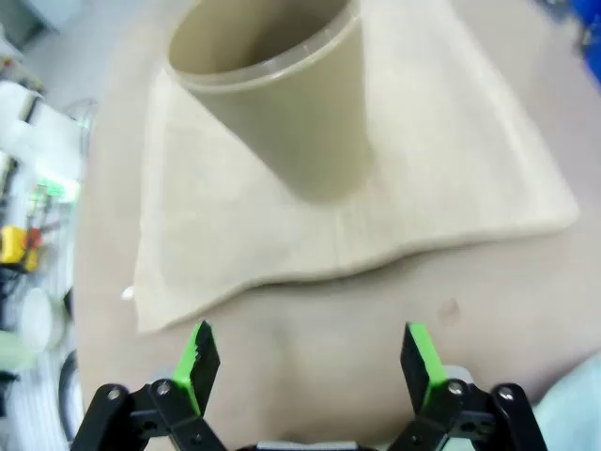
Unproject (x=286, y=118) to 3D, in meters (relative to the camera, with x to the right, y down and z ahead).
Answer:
(-0.008, -0.051, 0.145)

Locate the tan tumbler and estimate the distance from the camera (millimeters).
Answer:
(283, 104), 134 millimeters

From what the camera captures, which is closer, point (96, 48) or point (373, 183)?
point (373, 183)

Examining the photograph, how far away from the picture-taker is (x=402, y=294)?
230 mm

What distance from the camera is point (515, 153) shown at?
21.5 centimetres

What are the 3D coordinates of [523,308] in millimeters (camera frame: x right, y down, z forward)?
(156, 53, 203)

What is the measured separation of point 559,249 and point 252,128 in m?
0.231

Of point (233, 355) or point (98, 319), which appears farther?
point (98, 319)

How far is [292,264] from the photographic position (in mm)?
241

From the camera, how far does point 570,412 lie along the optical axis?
0.495 ft

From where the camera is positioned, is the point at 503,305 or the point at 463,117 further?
the point at 463,117

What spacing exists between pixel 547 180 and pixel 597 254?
7.3 centimetres

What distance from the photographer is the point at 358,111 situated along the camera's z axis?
0.176 metres

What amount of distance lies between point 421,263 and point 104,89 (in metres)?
0.468

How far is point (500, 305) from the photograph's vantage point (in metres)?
0.209

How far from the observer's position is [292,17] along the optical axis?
164 millimetres

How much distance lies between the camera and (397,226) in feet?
0.755

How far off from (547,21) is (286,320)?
0.424 metres
